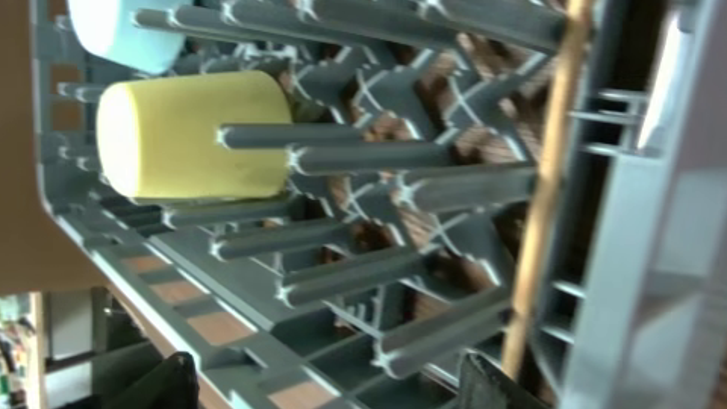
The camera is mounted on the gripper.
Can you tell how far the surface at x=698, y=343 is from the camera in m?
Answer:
0.14
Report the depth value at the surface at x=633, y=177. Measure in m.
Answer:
0.09
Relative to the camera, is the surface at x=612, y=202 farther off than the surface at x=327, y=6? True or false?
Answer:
false
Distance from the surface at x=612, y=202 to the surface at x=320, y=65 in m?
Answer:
0.19
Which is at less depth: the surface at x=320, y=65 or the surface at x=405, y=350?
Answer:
surface at x=405, y=350
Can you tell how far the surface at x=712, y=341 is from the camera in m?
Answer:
0.15
